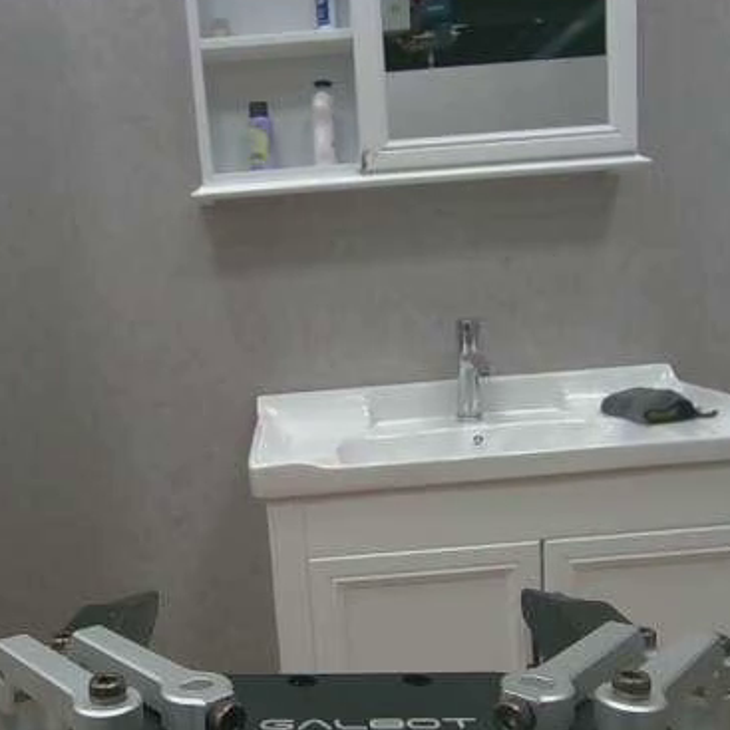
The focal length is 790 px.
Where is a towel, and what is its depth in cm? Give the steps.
Location: (651, 406)
Edge pixels: (601, 405), (693, 405)
Size in pixels = 693 - 601 = 92 px
Real size ~ 15.6 cm
Distance from the camera = focal length * real size / size in pixels = 790 * 15.6 / 92 = 134.0 cm
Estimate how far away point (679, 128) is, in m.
1.438
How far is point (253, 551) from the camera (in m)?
1.570
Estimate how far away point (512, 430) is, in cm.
140.2
